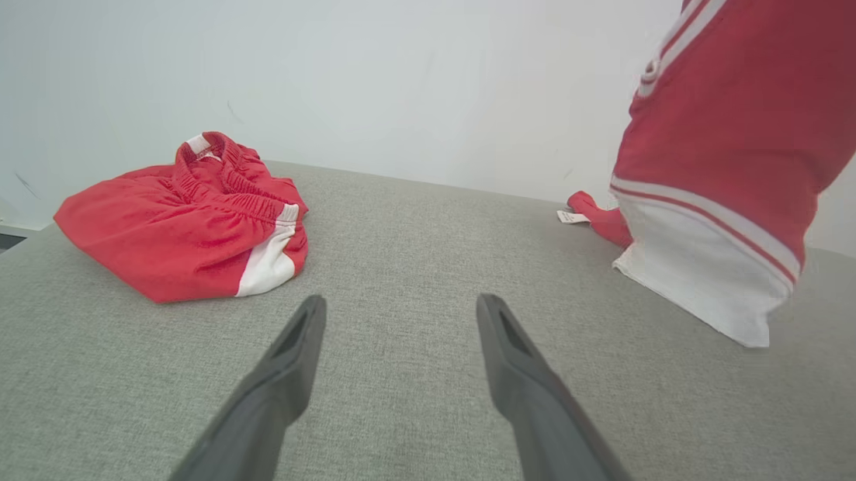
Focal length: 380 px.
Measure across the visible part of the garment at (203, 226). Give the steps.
Actual span ~ 15.8 cm
Edge pixels: (111, 271), (293, 184)
Span in the image = sqrt((293 - 111)**2 + (271 - 184)**2) = 202 px
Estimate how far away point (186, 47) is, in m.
0.569
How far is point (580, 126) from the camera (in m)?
0.595
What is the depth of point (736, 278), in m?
0.260
